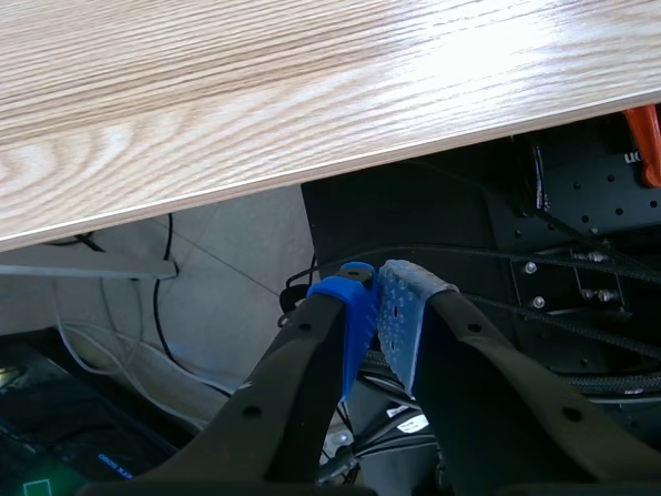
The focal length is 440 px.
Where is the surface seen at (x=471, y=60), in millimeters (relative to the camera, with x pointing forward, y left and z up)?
(167, -54, 72)

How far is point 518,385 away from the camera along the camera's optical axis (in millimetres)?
69

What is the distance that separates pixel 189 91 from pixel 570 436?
169 millimetres

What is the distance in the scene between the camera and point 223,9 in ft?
0.574

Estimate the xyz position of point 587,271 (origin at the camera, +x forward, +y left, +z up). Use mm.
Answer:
(346, -209, -19)

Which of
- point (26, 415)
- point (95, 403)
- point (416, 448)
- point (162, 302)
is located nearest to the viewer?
point (416, 448)

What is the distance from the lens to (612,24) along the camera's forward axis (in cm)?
16.4

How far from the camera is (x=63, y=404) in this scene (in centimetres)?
81.6

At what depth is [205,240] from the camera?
926mm

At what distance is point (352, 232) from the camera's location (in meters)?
0.392

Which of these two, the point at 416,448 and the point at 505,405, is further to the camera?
the point at 416,448

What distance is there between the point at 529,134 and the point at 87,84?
0.312 metres

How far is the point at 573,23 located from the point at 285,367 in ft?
0.562

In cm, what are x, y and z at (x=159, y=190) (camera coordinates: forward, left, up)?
(17.1, 6.6, 2.2)

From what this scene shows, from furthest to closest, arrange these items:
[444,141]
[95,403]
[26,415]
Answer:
[95,403] → [26,415] → [444,141]

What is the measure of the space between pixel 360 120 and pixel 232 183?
5.5 cm

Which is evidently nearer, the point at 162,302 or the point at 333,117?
the point at 333,117

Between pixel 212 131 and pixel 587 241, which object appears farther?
pixel 587 241

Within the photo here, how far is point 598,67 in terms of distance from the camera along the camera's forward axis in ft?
0.536

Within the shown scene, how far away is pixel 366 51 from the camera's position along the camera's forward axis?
17.0 cm

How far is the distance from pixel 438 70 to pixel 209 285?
822mm

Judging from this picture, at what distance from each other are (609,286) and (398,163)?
197mm

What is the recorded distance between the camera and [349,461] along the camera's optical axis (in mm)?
370
